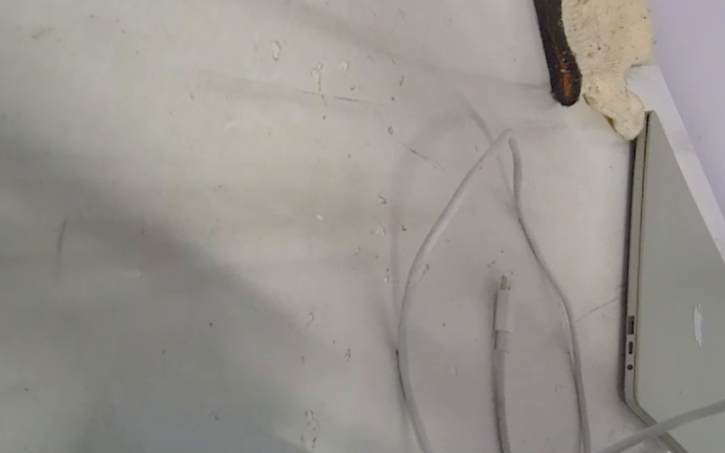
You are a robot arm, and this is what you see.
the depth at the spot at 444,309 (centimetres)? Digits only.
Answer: 25.3
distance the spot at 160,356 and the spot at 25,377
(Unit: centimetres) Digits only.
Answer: 3.3
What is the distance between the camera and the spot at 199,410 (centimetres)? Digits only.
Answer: 15.1
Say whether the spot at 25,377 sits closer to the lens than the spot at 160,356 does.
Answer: yes
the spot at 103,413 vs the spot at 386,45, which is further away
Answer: spot at 386,45
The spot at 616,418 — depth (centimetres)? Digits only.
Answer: 40.9
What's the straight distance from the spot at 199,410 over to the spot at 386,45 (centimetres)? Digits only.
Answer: 15.0
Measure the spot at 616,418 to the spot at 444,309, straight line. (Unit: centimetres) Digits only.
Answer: 22.0
